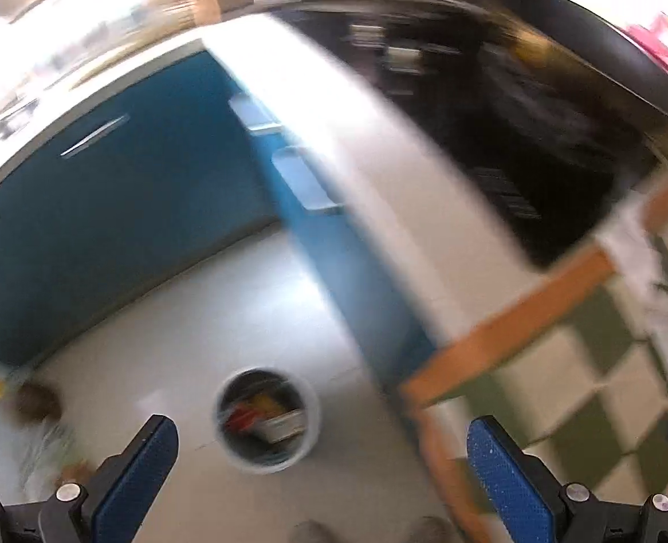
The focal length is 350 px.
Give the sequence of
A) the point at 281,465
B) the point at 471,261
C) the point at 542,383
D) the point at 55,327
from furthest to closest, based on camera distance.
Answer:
the point at 55,327 → the point at 281,465 → the point at 471,261 → the point at 542,383

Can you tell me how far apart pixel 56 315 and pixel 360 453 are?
1.060 meters

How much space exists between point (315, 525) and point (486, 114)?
37.41 inches

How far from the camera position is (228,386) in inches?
28.62

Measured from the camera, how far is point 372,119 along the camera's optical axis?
37.7 centimetres

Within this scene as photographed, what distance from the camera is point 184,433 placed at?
2.840 ft

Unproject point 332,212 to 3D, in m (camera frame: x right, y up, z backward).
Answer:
(-0.001, 0.072, -0.426)

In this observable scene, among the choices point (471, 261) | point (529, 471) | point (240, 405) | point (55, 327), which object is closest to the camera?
point (529, 471)

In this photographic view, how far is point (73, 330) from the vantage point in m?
1.004

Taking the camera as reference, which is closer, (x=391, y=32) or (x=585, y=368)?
(x=585, y=368)

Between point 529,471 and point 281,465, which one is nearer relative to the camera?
point 529,471

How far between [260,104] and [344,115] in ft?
0.477

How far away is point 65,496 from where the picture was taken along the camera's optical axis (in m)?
0.054

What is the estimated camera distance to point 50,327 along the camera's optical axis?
91.7 cm

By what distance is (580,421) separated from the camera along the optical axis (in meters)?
0.216

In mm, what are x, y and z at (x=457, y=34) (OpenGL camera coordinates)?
(203, 394, -456)

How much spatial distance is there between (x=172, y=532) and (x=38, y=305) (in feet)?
2.654

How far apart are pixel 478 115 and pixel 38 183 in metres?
0.862

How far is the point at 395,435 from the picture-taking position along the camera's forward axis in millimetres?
849

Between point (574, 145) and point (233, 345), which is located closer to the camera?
point (574, 145)

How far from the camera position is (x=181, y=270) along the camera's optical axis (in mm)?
1120

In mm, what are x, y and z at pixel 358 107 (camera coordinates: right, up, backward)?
(31, 197, -389)

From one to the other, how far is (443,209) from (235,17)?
634 mm
